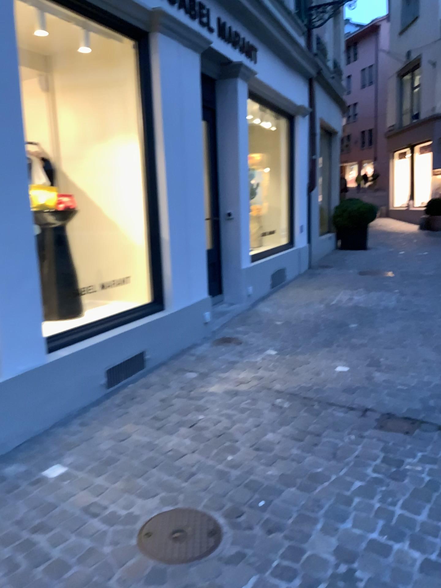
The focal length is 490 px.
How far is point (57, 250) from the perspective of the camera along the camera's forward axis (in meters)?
3.59

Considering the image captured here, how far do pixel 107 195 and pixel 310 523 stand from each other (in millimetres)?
3110

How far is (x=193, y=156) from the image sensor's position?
4.32m

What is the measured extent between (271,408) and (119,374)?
1135 mm

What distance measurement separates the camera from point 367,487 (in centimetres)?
221

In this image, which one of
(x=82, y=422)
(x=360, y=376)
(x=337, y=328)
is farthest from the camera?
(x=337, y=328)

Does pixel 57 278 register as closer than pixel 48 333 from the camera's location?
No

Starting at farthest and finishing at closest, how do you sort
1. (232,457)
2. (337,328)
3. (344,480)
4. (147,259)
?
(337,328), (147,259), (232,457), (344,480)

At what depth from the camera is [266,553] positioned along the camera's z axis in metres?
1.82

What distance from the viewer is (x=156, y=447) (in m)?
2.61

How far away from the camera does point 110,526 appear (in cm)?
199

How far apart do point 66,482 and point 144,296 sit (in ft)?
6.95

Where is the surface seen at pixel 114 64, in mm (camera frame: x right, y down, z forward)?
(-849, -1810, 3992)

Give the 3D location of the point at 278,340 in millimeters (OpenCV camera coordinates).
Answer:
(519, 466, 4379)

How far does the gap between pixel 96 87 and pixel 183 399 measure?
266 centimetres

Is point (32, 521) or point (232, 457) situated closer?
point (32, 521)

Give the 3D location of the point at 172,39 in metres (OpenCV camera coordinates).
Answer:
(-0.38, -2.01, 3.98)

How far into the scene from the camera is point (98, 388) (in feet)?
10.8

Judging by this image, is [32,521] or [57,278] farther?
[57,278]

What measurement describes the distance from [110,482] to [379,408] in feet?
5.39

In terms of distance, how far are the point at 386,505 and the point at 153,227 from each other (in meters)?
2.74

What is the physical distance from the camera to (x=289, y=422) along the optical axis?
285 cm

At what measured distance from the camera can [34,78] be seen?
429 cm
